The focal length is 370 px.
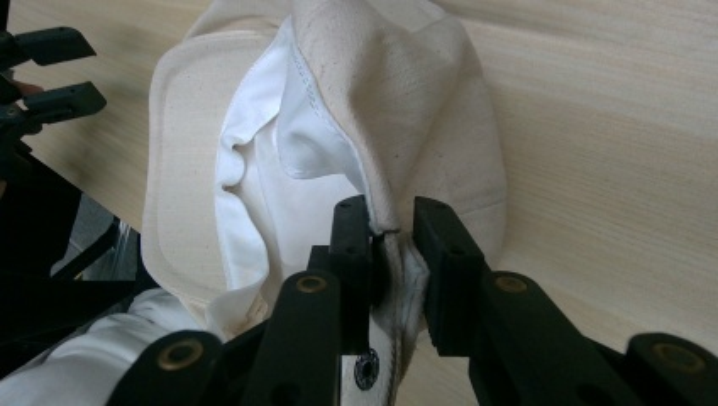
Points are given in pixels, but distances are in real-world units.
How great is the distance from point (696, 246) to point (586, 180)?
0.047 meters

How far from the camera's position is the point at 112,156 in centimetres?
33.7

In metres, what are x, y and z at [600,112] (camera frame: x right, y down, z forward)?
(0.107, -0.040, 0.161)

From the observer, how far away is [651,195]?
154 mm

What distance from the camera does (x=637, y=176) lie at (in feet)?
0.511

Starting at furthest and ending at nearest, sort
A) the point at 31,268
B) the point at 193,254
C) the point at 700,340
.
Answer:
the point at 31,268 > the point at 193,254 > the point at 700,340

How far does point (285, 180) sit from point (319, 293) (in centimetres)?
17.0

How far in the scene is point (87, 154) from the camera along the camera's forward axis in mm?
357

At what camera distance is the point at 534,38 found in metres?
0.173

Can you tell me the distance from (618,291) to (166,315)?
0.363 metres

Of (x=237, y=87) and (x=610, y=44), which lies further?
(x=237, y=87)

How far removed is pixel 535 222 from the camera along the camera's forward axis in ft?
0.572

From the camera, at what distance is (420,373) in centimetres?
20.3

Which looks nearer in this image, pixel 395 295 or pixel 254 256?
pixel 395 295

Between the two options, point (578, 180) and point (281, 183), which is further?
point (281, 183)

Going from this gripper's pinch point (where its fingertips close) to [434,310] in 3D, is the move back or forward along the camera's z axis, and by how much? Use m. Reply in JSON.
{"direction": "back", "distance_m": 0.034}

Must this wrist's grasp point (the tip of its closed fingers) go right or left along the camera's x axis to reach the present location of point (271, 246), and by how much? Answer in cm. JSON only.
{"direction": "left", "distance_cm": 6.6}

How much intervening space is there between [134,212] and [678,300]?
1.222ft

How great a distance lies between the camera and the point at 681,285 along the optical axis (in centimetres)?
15.0

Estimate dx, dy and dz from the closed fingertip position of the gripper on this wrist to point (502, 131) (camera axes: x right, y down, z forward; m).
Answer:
(0.062, -0.042, 0.068)

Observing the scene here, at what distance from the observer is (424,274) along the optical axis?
0.272ft

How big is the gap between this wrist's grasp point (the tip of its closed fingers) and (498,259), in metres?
0.091

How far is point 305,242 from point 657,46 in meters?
0.197

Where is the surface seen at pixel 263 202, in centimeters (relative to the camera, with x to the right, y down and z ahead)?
(-6.3, 0.0, 24.3)

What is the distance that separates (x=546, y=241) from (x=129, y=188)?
1.085 feet

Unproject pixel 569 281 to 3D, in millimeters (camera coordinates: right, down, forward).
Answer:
(97, 36, 168)

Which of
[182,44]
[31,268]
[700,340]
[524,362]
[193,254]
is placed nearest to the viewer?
[524,362]
